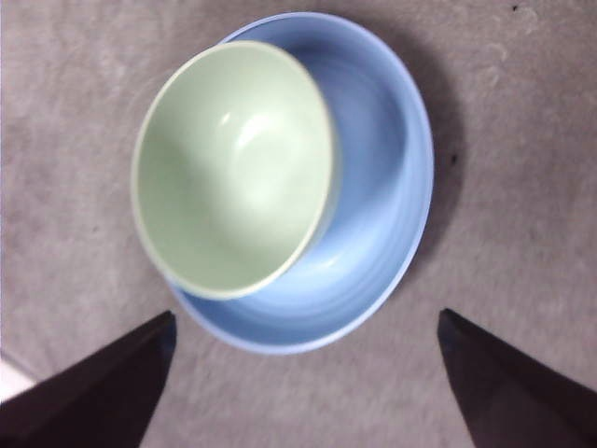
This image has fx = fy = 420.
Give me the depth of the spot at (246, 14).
~301 mm.

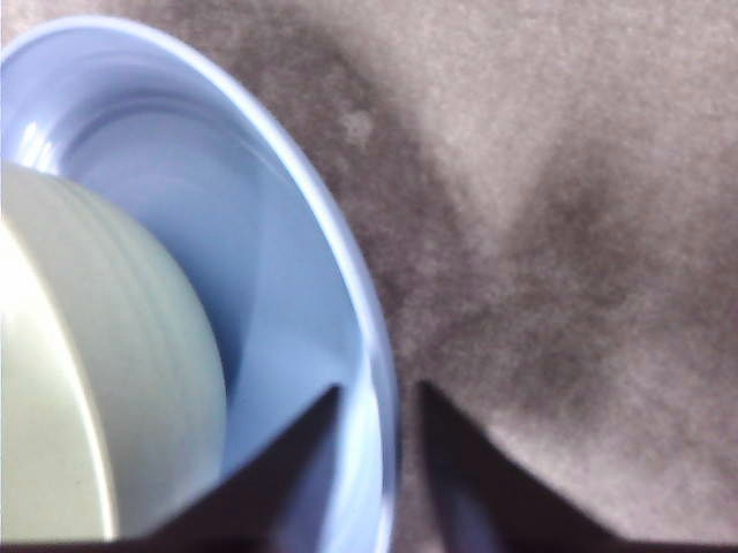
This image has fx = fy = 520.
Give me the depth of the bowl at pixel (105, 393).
~101 mm.

